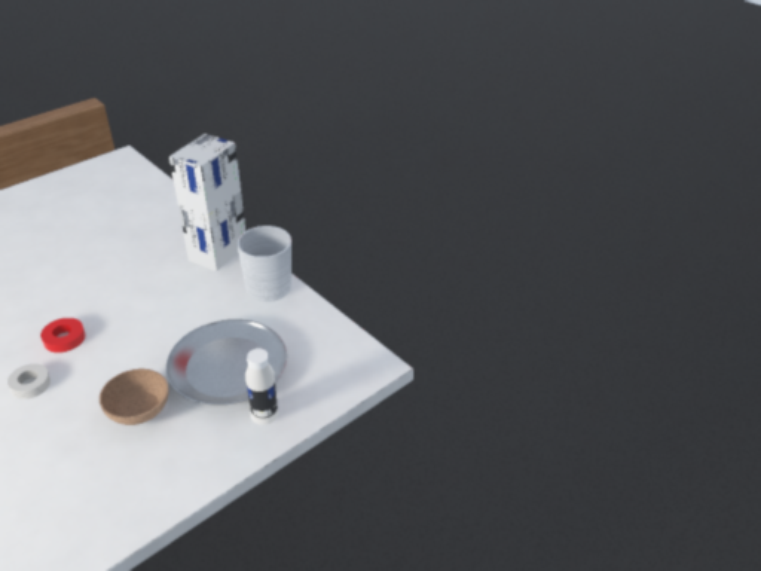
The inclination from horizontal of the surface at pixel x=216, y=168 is 90 deg.
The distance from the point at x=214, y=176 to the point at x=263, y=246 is 15.8cm.
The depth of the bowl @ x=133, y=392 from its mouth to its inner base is 3.4cm.
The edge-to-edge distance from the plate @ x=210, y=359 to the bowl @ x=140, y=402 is 0.9cm.
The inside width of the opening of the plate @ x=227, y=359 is 19.5cm.
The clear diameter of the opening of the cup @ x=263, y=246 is 9.1cm.
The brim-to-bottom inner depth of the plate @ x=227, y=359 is 1.6cm.
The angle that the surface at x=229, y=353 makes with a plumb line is 90 deg.
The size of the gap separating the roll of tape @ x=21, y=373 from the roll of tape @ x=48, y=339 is 4.5cm.
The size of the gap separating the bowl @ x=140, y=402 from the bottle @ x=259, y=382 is 12.8cm.
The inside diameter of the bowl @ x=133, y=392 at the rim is 9.8cm.
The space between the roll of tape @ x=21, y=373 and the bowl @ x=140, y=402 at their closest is 11.0cm.
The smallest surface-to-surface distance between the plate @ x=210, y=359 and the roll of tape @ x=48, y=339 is 16.6cm.
